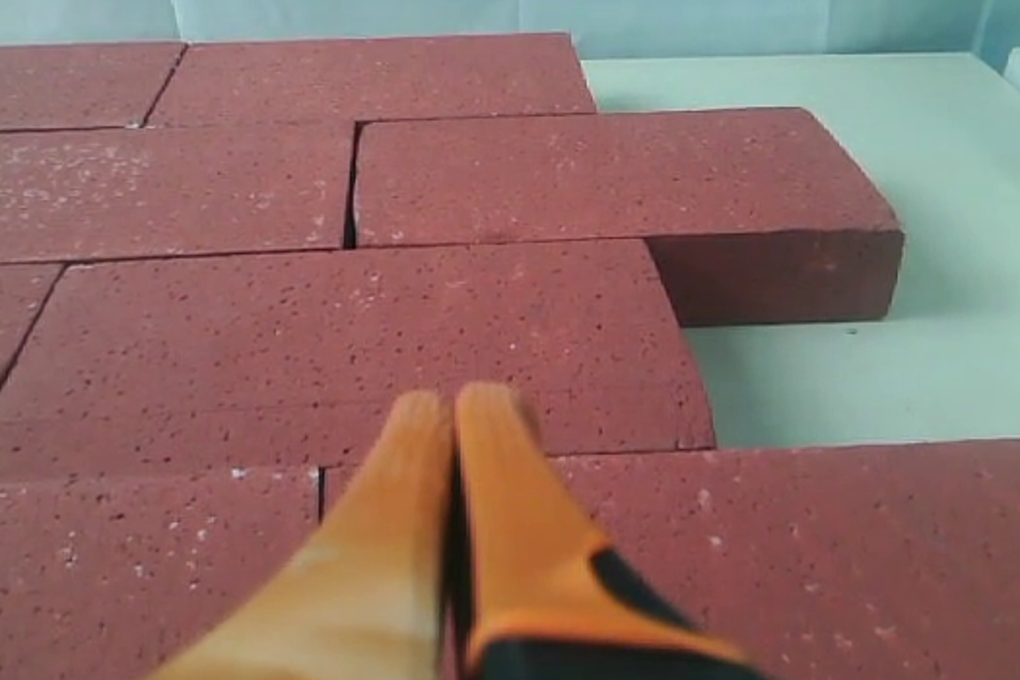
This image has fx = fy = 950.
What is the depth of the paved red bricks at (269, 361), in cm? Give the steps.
Real size ≈ 23.6 cm
Edge pixels: (13, 374), (685, 342)
Size in the image = √((685 - 13)² + (374 - 342)²) = 673 px
Distance from the camera = focal length × real size / size in the image = 950 × 23.6 / 673 = 33.3 cm
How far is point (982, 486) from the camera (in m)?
0.285
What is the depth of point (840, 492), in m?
0.284
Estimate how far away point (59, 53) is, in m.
0.586
